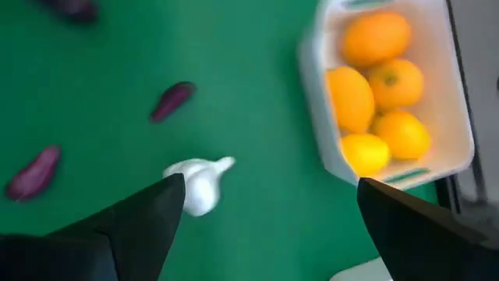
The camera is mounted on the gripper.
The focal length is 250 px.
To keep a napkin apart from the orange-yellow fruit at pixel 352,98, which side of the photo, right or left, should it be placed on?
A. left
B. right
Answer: A.
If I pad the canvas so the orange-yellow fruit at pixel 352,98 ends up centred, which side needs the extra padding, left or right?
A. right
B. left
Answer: A.
